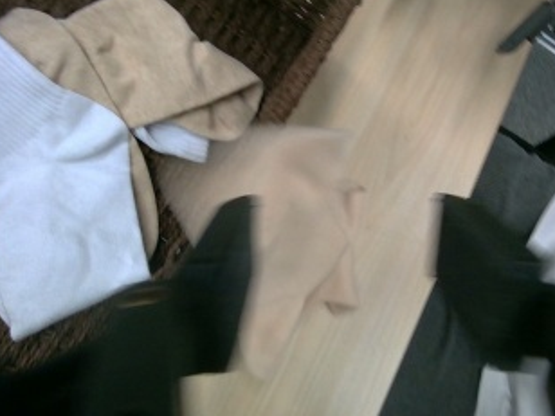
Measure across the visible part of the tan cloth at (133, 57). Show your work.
True span ≈ 7.4 cm
Endpoints: (98, 101), (174, 9)
Span in pixels = √((174 - 98)² + (101 - 9)²) = 119 px
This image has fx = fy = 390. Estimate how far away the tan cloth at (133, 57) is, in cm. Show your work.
Depth = focal length · true span / span in pixels = 390 · 7.4 / 119 = 24.3 cm
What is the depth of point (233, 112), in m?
0.259
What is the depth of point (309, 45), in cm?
18.8
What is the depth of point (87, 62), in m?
0.231
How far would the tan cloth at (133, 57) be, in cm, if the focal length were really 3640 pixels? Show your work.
Depth = focal length · true span / span in pixels = 3640 · 7.4 / 119 = 226.4 cm
